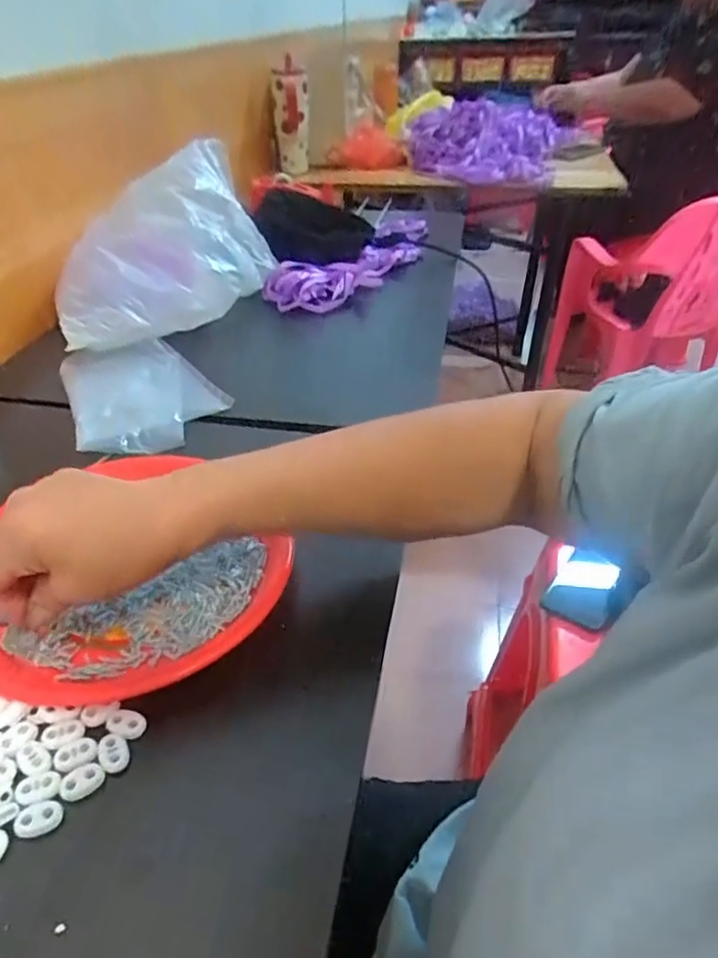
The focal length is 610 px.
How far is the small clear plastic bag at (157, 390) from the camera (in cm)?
62.1
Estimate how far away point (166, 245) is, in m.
0.667
